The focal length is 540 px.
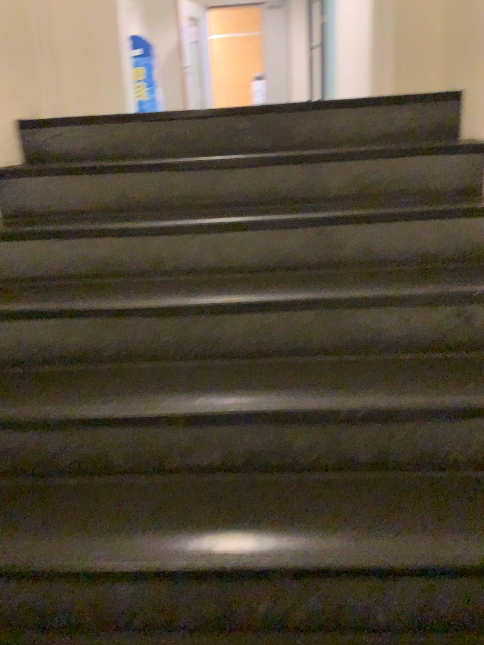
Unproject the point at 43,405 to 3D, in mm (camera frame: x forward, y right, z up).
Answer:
(1238, -457, -208)

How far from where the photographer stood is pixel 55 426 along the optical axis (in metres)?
1.24

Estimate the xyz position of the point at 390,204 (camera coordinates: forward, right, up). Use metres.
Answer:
(1.75, 0.49, 0.36)

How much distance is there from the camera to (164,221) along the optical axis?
1.64m

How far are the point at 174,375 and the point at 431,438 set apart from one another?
2.05ft

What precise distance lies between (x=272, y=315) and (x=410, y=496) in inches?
21.3

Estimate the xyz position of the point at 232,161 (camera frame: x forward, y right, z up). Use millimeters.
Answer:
(1812, -30, 521)

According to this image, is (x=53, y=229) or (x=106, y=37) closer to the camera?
(x=53, y=229)

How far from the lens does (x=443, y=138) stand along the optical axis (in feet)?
6.30

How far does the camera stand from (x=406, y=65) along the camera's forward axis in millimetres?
2146

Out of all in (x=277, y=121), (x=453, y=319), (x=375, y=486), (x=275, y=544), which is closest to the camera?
(x=275, y=544)

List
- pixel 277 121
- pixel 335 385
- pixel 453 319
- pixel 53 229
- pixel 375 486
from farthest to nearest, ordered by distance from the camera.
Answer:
pixel 277 121, pixel 53 229, pixel 453 319, pixel 335 385, pixel 375 486

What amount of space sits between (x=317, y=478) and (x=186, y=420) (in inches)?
12.5

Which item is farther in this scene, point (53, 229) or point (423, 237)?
point (53, 229)

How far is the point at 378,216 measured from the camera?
1643 millimetres

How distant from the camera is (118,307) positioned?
142 centimetres

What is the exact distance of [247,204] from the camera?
1835mm

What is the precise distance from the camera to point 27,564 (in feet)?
3.26

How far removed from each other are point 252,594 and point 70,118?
1.83m

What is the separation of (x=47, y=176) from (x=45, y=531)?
49.0 inches

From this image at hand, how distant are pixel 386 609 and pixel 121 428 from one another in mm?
656

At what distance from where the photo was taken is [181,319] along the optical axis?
1.41 metres

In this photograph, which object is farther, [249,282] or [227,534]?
[249,282]
